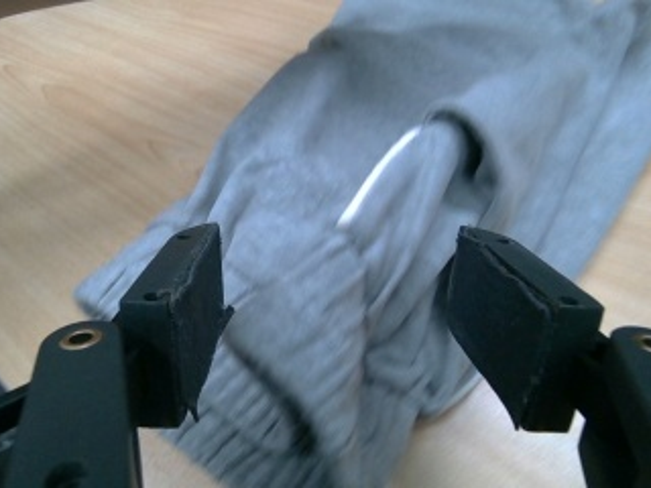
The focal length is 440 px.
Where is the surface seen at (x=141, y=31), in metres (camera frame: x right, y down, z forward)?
(-0.156, -0.180, 0.363)

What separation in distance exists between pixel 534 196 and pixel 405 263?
82 mm

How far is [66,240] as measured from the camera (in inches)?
8.88

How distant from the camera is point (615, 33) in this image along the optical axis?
0.896ft

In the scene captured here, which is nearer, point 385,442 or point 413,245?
point 385,442

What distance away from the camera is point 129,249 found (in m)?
0.213

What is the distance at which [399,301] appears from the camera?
0.177m

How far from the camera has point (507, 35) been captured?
26.4 centimetres

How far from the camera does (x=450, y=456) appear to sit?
157 mm

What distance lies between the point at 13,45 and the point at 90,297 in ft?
1.004

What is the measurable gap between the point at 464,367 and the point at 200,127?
0.209 m

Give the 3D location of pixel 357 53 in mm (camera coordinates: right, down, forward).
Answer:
(19, -115, 268)

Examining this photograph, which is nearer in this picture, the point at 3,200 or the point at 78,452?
the point at 78,452

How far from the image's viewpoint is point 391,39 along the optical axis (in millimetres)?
269

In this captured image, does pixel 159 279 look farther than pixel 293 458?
No

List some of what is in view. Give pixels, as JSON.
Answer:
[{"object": "ribbed hem", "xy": [298, 405]}]

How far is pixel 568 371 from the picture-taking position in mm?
75

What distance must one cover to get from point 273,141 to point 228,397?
0.451ft
